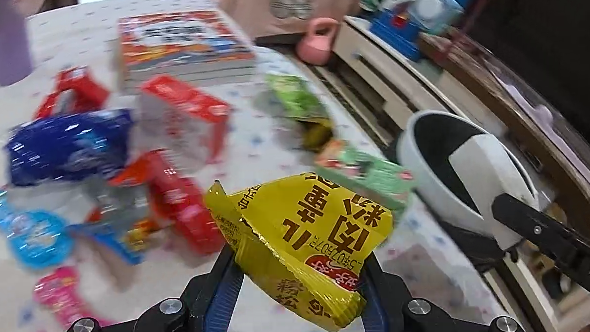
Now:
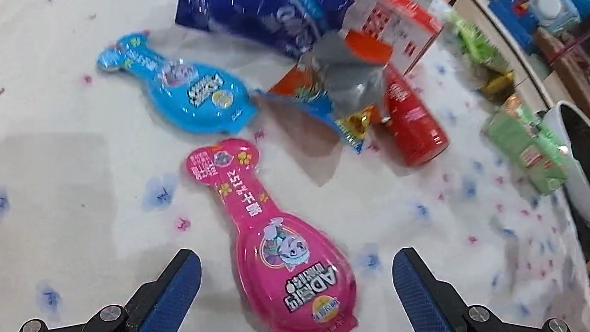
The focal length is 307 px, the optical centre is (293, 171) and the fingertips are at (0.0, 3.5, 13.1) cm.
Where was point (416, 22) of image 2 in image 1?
[195, 116]
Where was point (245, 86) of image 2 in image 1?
[64, 224]
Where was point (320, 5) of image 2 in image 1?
[106, 136]
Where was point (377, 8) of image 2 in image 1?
[167, 111]
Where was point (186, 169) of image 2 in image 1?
[36, 295]
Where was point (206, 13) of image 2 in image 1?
[25, 174]
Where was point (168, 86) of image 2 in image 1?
[15, 236]
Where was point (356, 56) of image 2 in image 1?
[116, 186]
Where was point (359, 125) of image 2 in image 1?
[133, 239]
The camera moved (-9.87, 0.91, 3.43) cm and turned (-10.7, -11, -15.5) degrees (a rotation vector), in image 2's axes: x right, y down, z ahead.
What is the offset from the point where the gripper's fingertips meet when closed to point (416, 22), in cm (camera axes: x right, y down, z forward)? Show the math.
Same point in image 1: (195, 116)
Lens distortion: too large to triangulate
Depth ~ 18.7 cm
Right of the camera ~ 8.8 cm
Down from the camera ~ -10.7 cm
From the fingertips = (right, down, depth) - fingertips = (8.8, -10.7, 18.7) - (0.0, 3.5, 13.1) = (8.8, -14.2, 5.6) cm
Would the fingertips close on that exact spot? no
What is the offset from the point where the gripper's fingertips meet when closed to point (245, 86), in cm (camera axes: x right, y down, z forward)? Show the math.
Same point in image 1: (64, 224)
Lens distortion: too large to triangulate
Depth ~ 16.1 cm
Right of the camera ~ -2.6 cm
Down from the camera ~ -4.6 cm
From the fingertips = (right, down, depth) - fingertips = (-2.6, -4.6, 16.1) - (0.0, 3.5, 13.1) = (-2.6, -8.1, 3.0) cm
Would the fingertips close on that exact spot? no
